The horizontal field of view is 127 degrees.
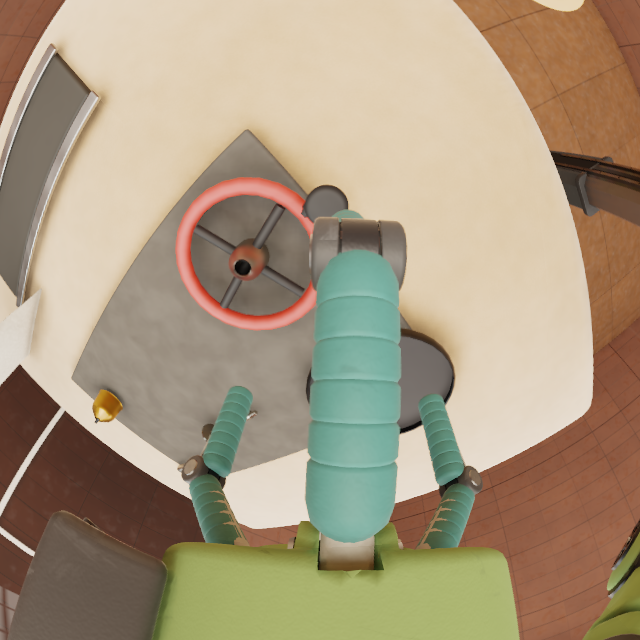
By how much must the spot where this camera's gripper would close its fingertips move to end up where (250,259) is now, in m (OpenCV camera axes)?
(-0.071, -0.070, 0.120)

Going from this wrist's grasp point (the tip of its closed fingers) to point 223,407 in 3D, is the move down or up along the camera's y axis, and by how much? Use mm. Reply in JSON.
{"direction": "down", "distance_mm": 26}

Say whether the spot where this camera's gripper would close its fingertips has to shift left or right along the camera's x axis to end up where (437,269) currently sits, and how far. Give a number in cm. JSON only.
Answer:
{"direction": "right", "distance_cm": 12.2}

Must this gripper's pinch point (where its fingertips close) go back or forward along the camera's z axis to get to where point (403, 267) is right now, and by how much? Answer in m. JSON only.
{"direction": "back", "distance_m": 0.084}

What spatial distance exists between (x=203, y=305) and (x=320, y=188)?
19.0 cm

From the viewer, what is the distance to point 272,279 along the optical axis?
0.904ft

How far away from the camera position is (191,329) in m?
0.349

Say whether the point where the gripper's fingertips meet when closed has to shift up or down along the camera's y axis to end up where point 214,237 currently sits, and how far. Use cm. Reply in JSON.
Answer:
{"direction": "up", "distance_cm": 9.4}

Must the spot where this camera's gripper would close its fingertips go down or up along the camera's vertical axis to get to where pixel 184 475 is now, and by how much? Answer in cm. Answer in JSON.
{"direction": "down", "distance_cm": 4.9}

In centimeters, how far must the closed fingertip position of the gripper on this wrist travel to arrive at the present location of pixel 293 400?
29.6

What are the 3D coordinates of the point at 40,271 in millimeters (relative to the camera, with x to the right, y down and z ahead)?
(-483, -84, 330)

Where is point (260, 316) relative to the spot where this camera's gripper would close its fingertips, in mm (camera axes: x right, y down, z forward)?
(-72, -20, 174)

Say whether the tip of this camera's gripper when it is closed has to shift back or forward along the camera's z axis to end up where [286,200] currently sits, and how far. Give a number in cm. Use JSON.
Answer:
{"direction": "forward", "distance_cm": 10.1}

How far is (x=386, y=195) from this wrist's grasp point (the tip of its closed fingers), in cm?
20.2

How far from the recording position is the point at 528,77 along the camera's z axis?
0.830m

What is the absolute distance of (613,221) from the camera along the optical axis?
3.726ft

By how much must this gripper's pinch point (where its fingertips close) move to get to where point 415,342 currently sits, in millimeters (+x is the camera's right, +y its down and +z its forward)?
(105, 11, 203)

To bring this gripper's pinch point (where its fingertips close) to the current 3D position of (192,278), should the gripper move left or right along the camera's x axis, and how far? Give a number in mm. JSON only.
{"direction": "left", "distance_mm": 141}

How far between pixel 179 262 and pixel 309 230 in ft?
0.447

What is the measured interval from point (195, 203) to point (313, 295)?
0.143 meters
